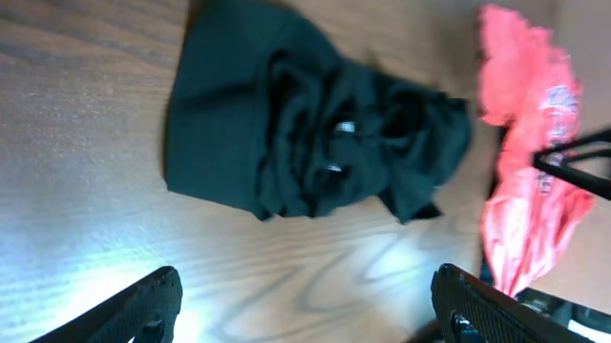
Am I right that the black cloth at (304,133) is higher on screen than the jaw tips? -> Yes.
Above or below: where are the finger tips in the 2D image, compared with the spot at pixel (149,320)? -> Above.
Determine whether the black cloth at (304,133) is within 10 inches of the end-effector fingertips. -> Yes.
